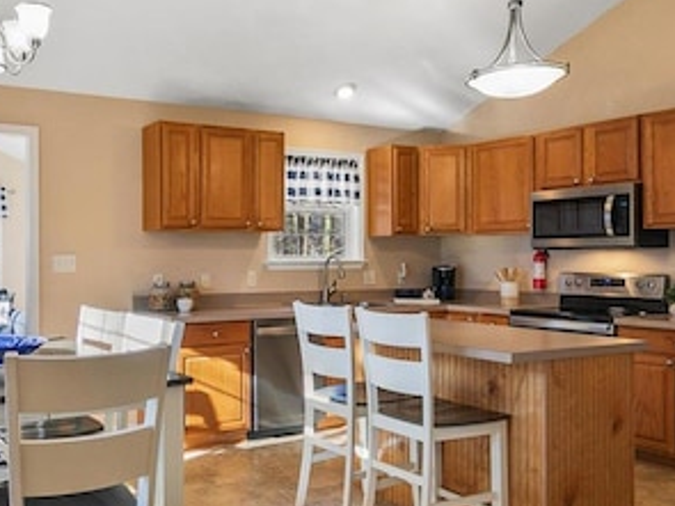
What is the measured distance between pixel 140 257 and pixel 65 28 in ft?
5.31

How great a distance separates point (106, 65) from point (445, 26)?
2329 mm

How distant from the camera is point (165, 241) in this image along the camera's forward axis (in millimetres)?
4970

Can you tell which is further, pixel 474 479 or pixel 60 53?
pixel 60 53

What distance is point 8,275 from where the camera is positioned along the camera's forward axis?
8276mm

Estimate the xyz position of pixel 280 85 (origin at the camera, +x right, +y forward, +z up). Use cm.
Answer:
(-45, 524, 122)

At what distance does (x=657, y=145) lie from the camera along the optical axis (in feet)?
16.3

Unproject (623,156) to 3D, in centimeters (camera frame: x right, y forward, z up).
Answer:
(177, 511, 62)

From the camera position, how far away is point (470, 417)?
3.16m

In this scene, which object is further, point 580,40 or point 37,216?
point 580,40

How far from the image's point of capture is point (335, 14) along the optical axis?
4711mm

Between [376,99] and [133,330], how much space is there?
3776 millimetres

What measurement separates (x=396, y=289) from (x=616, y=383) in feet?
10.2

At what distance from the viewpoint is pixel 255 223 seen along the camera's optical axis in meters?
5.17

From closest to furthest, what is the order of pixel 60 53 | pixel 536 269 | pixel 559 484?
pixel 559 484
pixel 60 53
pixel 536 269

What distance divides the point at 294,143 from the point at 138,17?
1.83 metres

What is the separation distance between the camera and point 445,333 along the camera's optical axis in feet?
11.5

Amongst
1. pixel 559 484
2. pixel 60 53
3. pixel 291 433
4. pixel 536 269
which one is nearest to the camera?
pixel 559 484

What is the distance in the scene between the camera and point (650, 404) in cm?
462

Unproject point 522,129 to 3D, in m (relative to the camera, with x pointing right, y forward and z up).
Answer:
(1.36, 5.98, 0.96)

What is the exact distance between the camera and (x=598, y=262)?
219 inches

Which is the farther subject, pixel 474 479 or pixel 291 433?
pixel 291 433

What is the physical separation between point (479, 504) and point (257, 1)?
306cm
